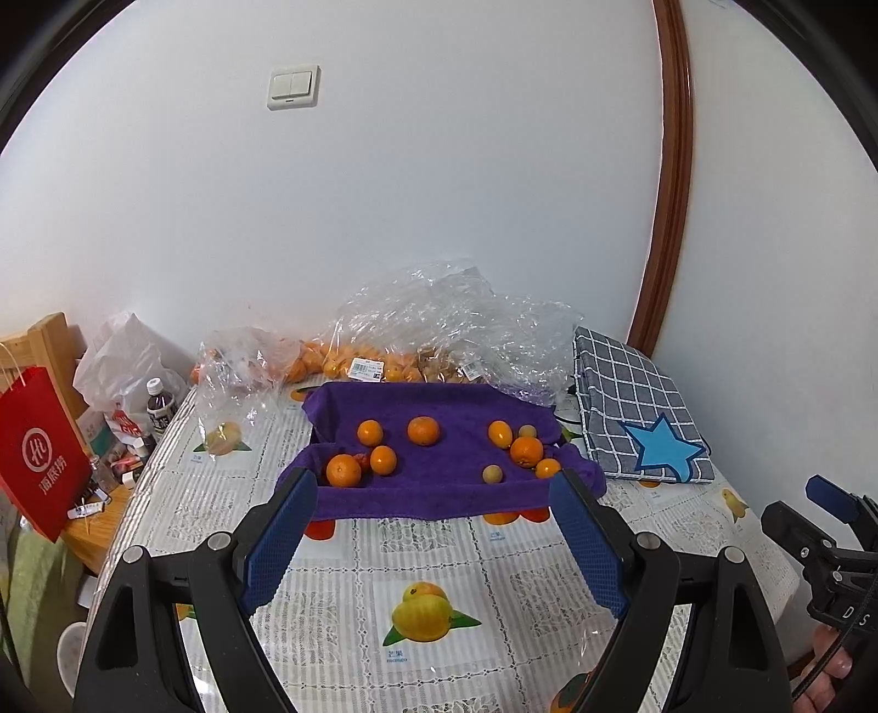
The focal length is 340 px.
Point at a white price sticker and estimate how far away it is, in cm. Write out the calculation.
Position in the image: (364, 369)
Edges: (349, 367), (382, 373)
Size in pixels = √((382 - 349)² + (373 - 367)²) = 34 px
Physical size ≈ 5.8 cm
Depth = focal length · physical size / size in pixels = 340 · 5.8 / 34 = 58.0 cm
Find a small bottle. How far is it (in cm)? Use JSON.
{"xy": [163, 405], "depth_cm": 44.0}
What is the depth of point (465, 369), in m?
0.561
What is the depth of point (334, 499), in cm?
32.6
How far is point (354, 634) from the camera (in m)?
0.224
